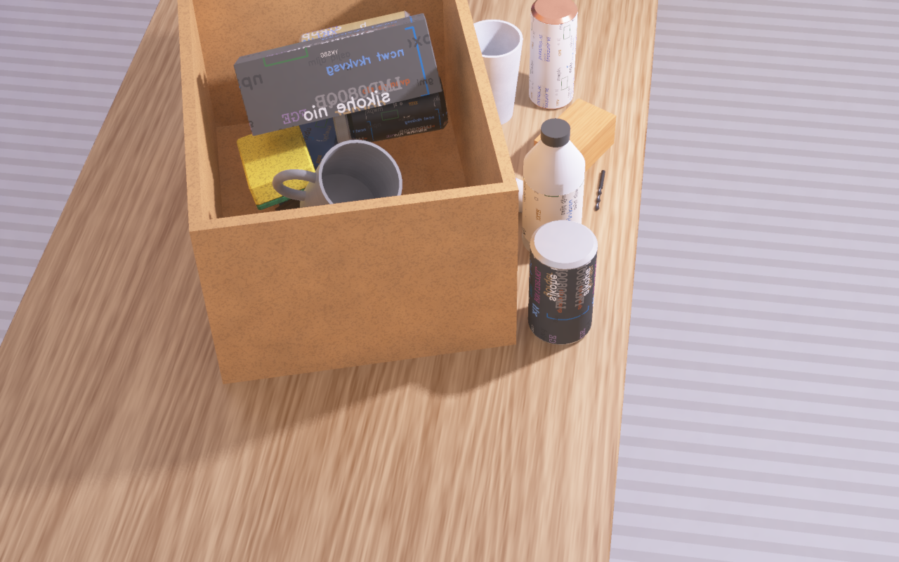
Query: Please tell me the depth of the sponge near (x=272, y=160) as seen from the camera.
Result: 5.0 feet.
Query: how about the bottle near (x=552, y=180), is it farther than 10 feet from the camera
Write 1 for yes and 0 for no.
Result: 0
Query: Camera distance of the can near (x=552, y=53)?
Result: 5.5 feet.
Query: I'd like the distance from the camera to pixel (x=120, y=347).
Result: 4.9 feet.
Query: Between pixel (x=31, y=383) and pixel (x=665, y=293), what's closest to the camera?
Result: Pixel (x=31, y=383).
Query: The sponge near (x=272, y=160) is how far from the can near (x=552, y=53)?
Result: 1.2 feet.
Query: Does the gap between the lens and pixel (x=487, y=141) exceed 10 feet? Write 1 for yes and 0 for no.
Result: 0
Query: Could you estimate how far pixel (x=558, y=152) is from the camera?
Result: 4.8 feet.
